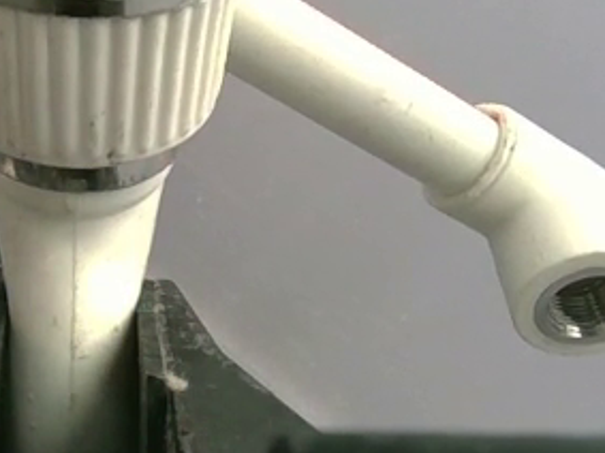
How far would I have to move to get from point [390, 114] to point [370, 268] in a straight line? In meters, please. It comes to 0.539 m.
Which object has the greater depth, point [422, 114] or point [214, 263]? Point [214, 263] lies farther out.
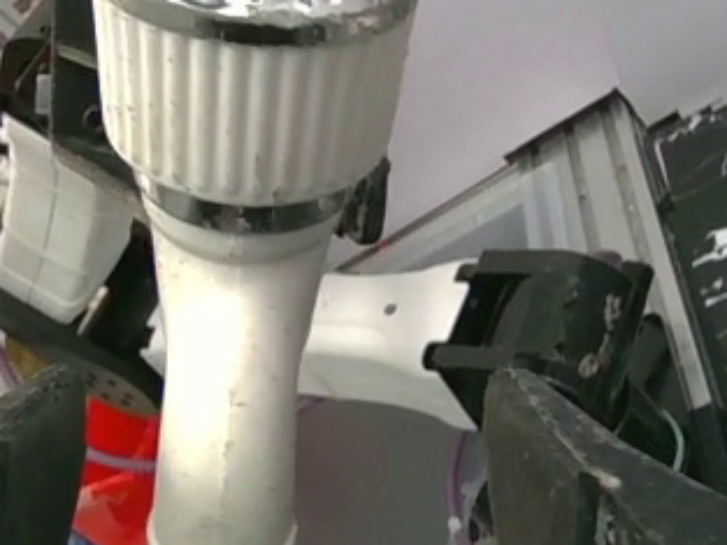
How far would I have to move to get from point [80, 207] to point [653, 446] in a straight line? In meters, please. It comes to 0.283 m.
Which object has the greater depth, point [389, 22] or point [500, 144]? Point [500, 144] lies farther out.
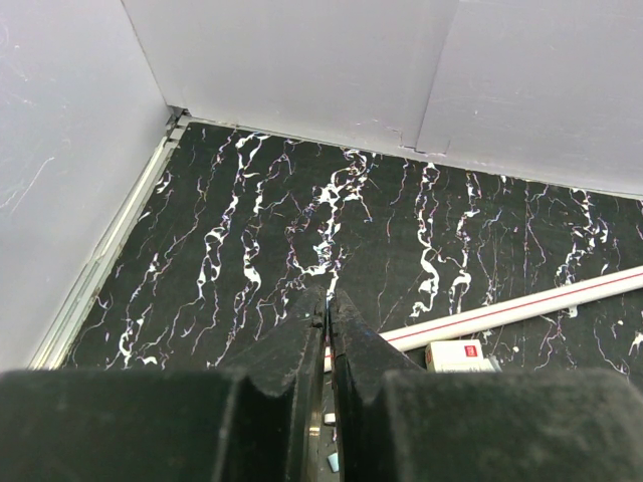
How far would I have to move to get from point [600, 236] to point [105, 95] in a straight line? In meters, please. It comes to 0.671 m.
Which object has the greater depth, point [606, 76] or point [105, 95]? Point [105, 95] lies farther out.
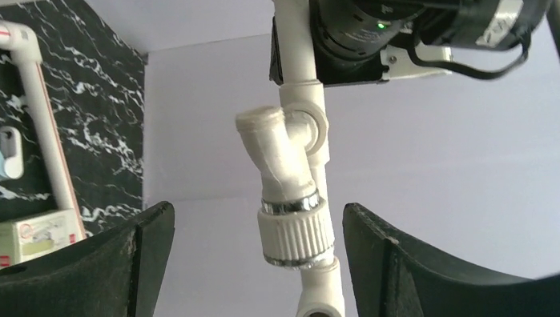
How far would I have to move to get from point [297, 198] to point [131, 194] in a straight line? In meters, please. It comes to 0.654 m.
Which object has the greater depth, point [184, 257] or point [297, 198]? Point [184, 257] lies farther out.
